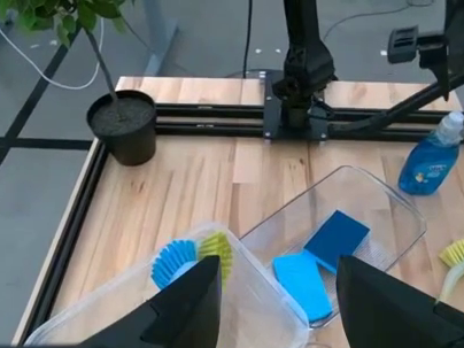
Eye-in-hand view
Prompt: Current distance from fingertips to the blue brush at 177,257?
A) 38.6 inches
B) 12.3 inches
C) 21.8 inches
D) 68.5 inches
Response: B

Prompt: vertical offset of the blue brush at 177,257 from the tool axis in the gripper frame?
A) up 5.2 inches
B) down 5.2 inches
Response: B

